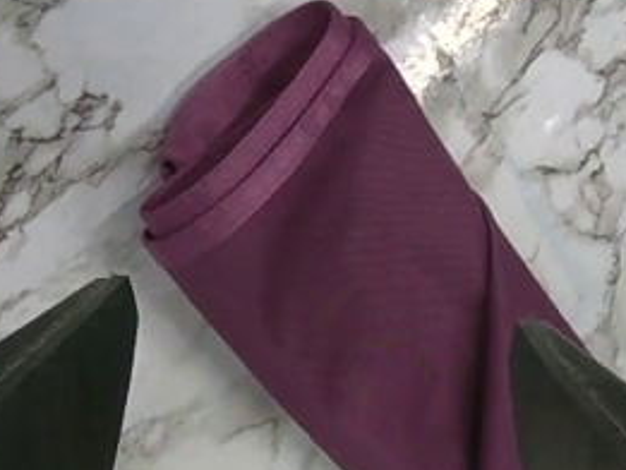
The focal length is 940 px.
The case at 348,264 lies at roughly 26.3 cm from the camera.
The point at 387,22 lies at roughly 27.7 cm from the camera.
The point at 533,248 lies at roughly 31.3 cm from the camera.
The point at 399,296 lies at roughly 27.5 cm from the camera.
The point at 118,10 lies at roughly 24.5 cm from the camera.
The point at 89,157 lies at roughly 24.8 cm from the camera.
